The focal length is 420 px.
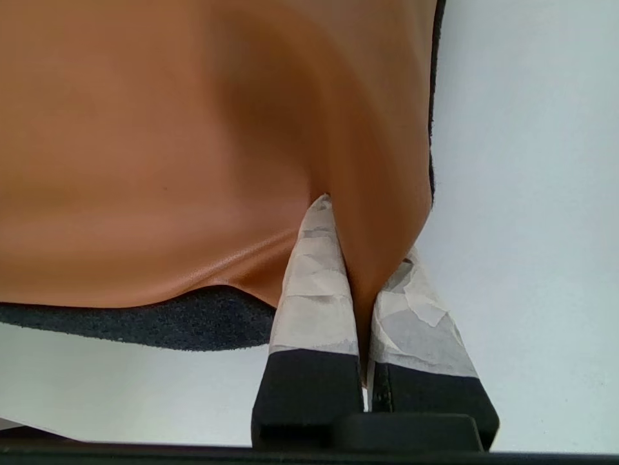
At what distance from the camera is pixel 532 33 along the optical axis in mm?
189

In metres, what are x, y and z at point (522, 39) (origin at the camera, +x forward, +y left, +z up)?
(0.189, -0.098, 0.088)

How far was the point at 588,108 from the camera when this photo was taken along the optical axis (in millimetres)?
172

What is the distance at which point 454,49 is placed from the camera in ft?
0.65

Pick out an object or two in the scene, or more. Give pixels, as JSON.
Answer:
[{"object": "tan-brown material", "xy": [157, 162]}]

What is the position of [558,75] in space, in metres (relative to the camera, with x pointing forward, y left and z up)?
(0.180, -0.108, 0.068)

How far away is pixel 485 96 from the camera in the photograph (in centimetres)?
18.7

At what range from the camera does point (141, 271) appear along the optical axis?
0.19m

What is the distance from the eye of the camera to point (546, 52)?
18.4cm

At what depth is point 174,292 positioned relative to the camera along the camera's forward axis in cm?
18.9

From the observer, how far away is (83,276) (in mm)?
196
